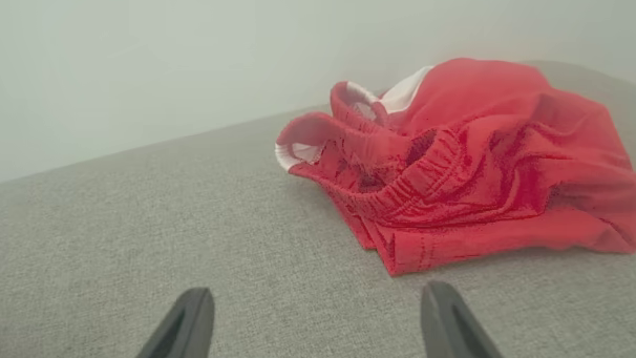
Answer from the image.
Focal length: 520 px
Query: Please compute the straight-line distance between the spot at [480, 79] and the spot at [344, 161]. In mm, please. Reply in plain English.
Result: Going straight from the spot at [480, 79] to the spot at [344, 161] covers 91mm.
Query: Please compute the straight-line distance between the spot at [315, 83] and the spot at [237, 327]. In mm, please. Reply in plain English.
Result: Going straight from the spot at [315, 83] to the spot at [237, 327] covers 468mm.
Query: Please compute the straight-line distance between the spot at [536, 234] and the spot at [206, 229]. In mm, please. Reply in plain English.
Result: Going straight from the spot at [536, 234] to the spot at [206, 229] covers 182mm.
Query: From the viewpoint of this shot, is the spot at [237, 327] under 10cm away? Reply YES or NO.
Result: NO
